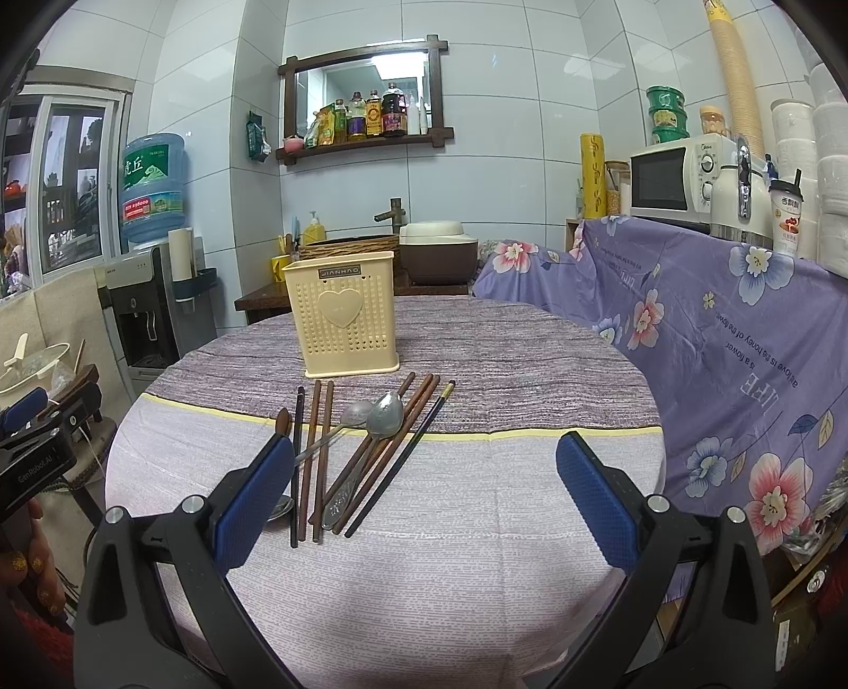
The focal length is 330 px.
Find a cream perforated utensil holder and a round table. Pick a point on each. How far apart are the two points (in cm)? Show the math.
Cream perforated utensil holder: pixel (342, 318), depth ≈ 40.8 cm
Round table: pixel (451, 573), depth ≈ 16.8 cm
Difference across the image ≈ 21.4 cm
Depth difference = 40.8 − 16.8 = 24.0 cm
Total distance = √(difference across the image² + depth difference²) = √(21.4² + 24.0²) = 32.2 cm
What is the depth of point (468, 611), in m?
0.14
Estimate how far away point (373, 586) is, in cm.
16.0
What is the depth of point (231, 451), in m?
0.28
